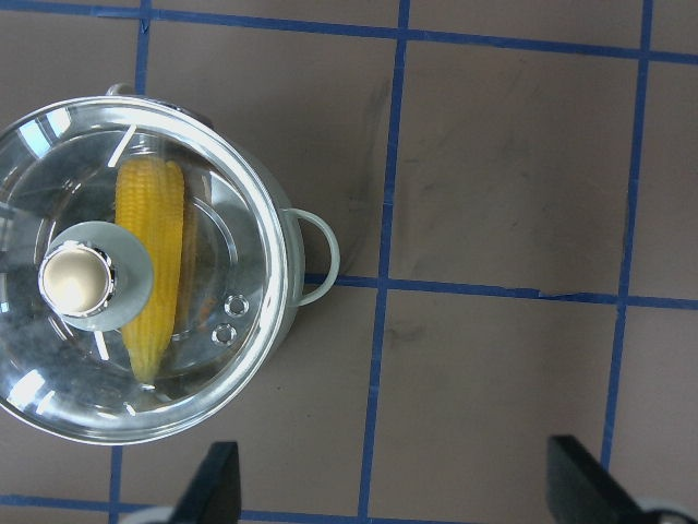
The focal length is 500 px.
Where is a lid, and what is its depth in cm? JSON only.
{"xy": [144, 268], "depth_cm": 31.6}
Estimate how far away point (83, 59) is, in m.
0.467
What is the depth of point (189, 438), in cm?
48.7
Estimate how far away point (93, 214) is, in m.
0.400
